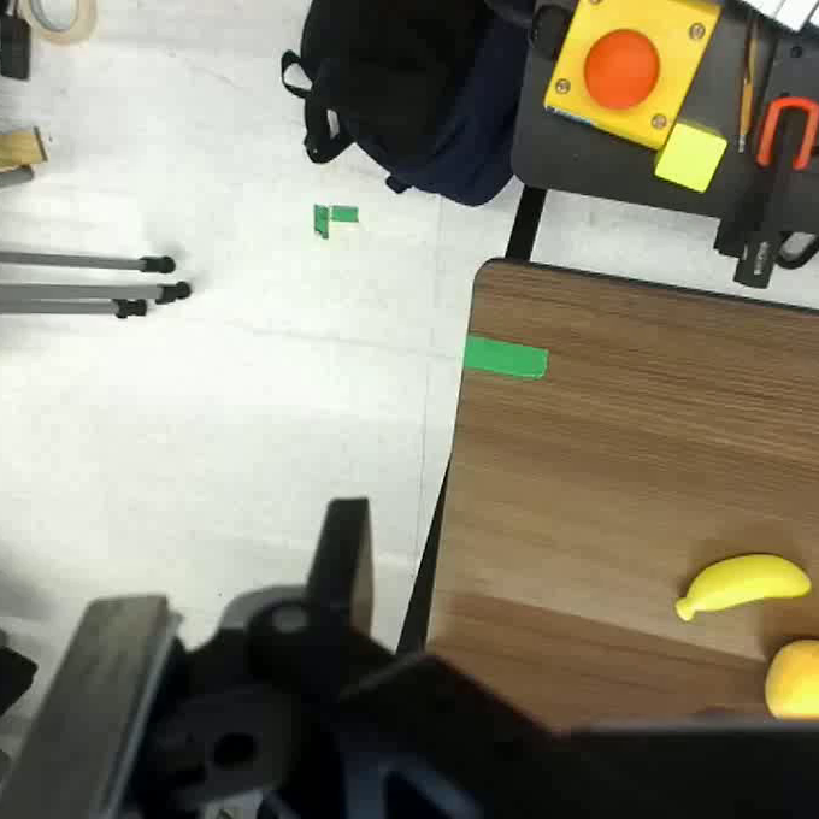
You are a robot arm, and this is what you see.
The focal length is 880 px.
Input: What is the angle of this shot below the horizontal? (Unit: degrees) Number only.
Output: 62
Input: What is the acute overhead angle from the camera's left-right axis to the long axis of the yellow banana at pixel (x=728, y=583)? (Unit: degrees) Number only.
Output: 23
